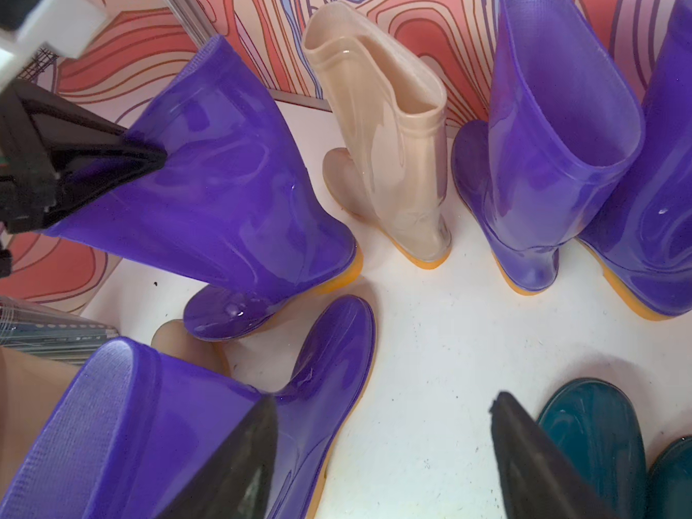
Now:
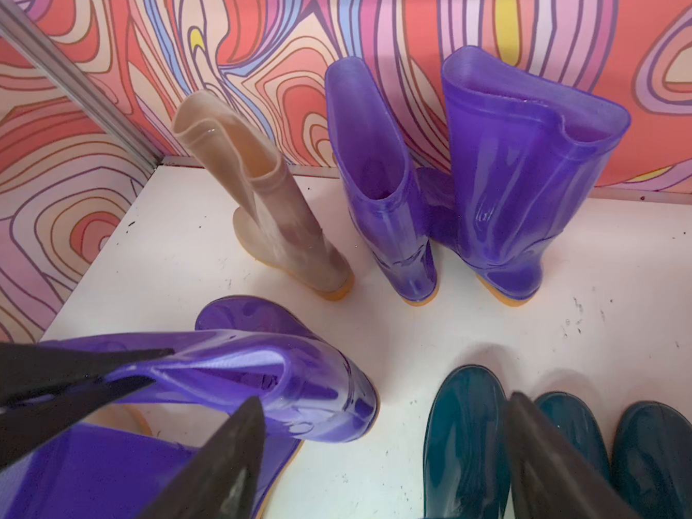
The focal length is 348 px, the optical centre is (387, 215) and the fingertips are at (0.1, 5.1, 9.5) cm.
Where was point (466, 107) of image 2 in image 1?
out of view
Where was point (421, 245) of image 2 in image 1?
[578, 230]
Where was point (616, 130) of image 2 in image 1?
out of view
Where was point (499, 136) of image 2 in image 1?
out of view
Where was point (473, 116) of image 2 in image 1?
out of view
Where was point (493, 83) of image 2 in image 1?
out of view
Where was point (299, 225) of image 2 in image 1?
[430, 181]
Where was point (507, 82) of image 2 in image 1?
out of view
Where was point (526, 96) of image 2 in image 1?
out of view
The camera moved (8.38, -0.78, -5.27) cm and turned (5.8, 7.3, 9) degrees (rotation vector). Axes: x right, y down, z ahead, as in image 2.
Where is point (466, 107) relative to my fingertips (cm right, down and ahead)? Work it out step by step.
Match in image 1: out of view, so can't triangulate
Depth by eye ≈ 28.6 cm
Right of the camera ≈ 6.5 cm
Down from the camera ≈ -8.3 cm
Offset = (right, down, depth) − fingertips = (6.5, -8.3, 28.6) − (0.1, 5.1, 9.5) = (6.4, -13.4, 19.1) cm
Would closing now pinch that exact spot? no
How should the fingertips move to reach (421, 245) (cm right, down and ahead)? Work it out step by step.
Match in image 1: (578, 230)
Lens distortion: small
With the camera's turn undone = (578, 230) rotated by (-5.8, -7.3, -9) degrees = (527, 238)
Disparity in x = 527 − 421 = 106 px
Pixels from centre = 527 − 387 = 140 px
Depth = (focal length × move right − pixels from centre × move ahead) ÷ disparity = (348 × 8.38 − 140 × (-5.27)) ÷ 106 = (2916.24 − (-737.8)) ÷ 106 = 3654.04 ÷ 106 = 34.5 cm
Right of the camera ≈ 3.4 cm
Down from the camera ≈ 2.8 cm
Offset = (right, down, depth) − fingertips = (3.4, 2.8, 34.5) − (0.1, 5.1, 9.5) = (3.3, -2.3, 25.0) cm
Would closing now pinch that exact spot? no
